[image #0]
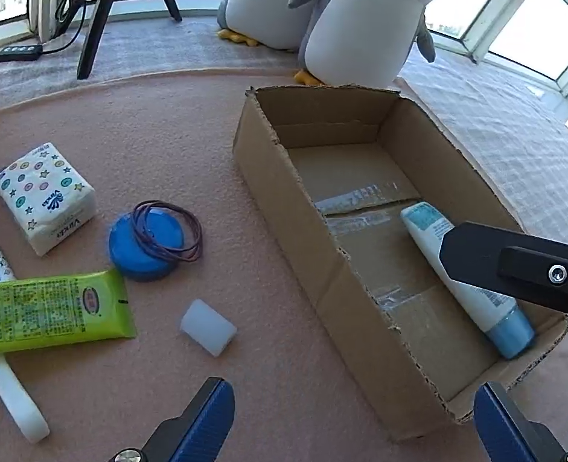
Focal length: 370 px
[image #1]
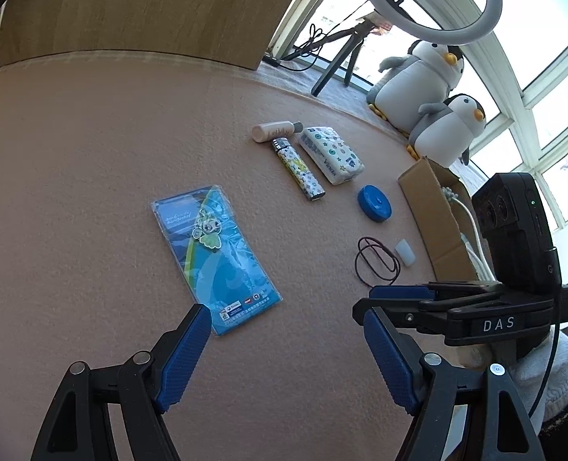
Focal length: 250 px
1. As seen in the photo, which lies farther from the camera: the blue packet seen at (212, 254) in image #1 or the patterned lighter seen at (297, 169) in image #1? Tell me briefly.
The patterned lighter, I'd say.
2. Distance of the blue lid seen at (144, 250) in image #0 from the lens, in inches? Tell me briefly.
I'd say 8.6 inches.
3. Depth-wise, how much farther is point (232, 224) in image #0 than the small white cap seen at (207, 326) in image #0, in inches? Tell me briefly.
2.4 inches farther.
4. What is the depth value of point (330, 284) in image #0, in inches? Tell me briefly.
It's 8.2 inches away.
